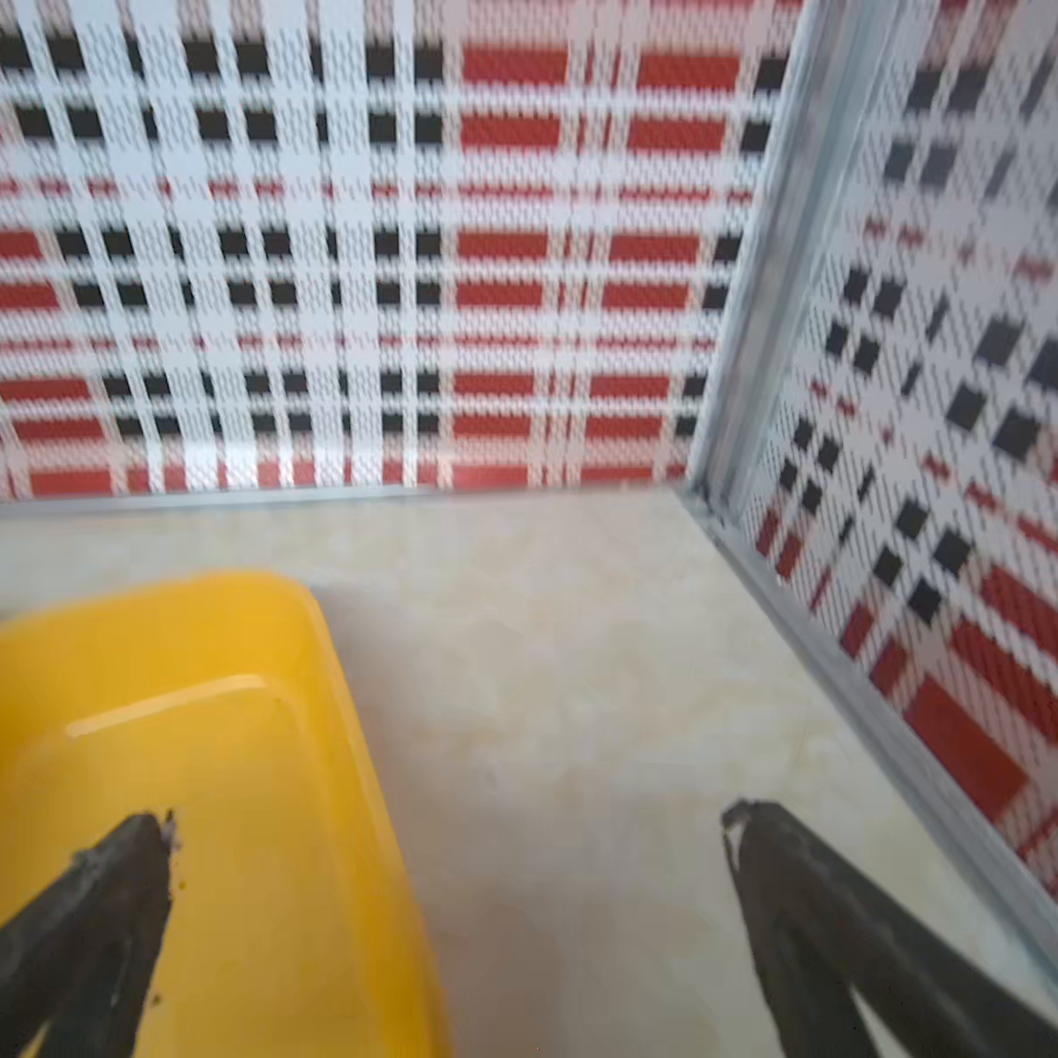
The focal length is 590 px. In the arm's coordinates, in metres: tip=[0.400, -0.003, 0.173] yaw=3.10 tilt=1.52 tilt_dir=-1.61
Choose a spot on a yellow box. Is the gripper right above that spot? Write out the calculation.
Yellow box: pixel (145, 733)
Spot straight below the gripper: below the image
Error right in the image ≈ -0.150 m
Error up in the image ≈ 0.152 m
Image right, in the arm's axes = (cos(yaw), sin(yaw)) = (cos(3.10), sin(3.10)) = (-0.999, 0.042)
Image up, in the arm's axes = (-sin(yaw), cos(yaw)) = (-0.042, -0.999)
Move = error right · image right + error up · image up = -0.150 · (-0.999, 0.042) + 0.152 · (-0.042, -0.999) = (0.143, -0.158) m
New position = tip + move = (0.400, -0.003) + (0.143, -0.158) = (0.543, -0.161) m
Distance to move = √(0.143² + (-0.158)²) = 0.213 m
Lined up (within 0.02 m)? 0.213 ≥ 0.02, so no
